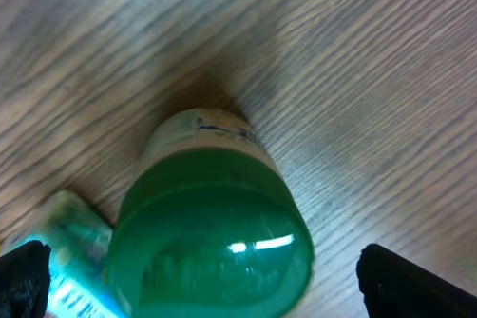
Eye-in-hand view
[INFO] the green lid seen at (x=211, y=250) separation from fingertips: 0.3 centimeters
